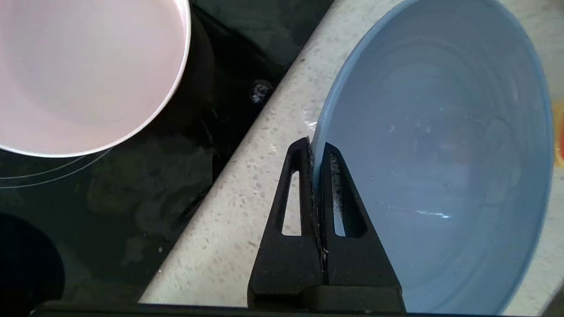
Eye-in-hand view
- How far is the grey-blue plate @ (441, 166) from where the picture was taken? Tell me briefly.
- Along the camera's viewing axis, the grey-blue plate @ (441, 166) is 19.5 centimeters out.
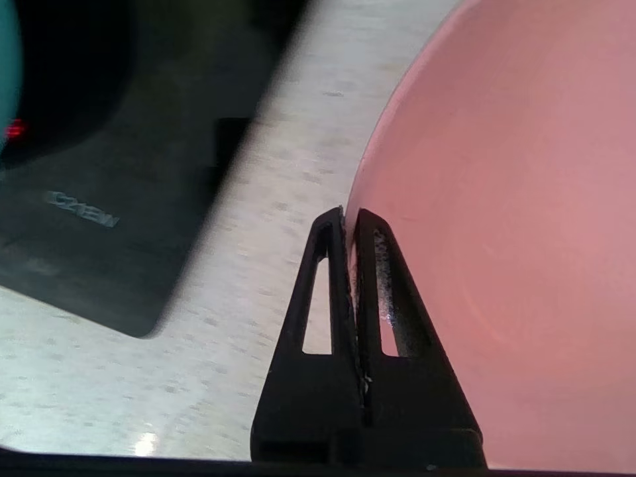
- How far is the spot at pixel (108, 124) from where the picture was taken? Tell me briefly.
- Along the camera's viewing axis, the spot at pixel (108, 124) is 14.3 centimeters out.
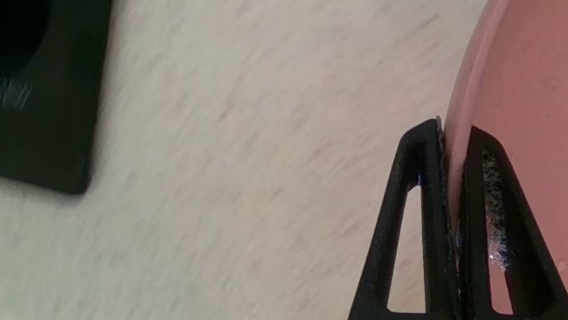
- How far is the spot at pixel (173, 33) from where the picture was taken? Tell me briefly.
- Along the camera's viewing axis, the spot at pixel (173, 33) is 26.5 centimeters out.
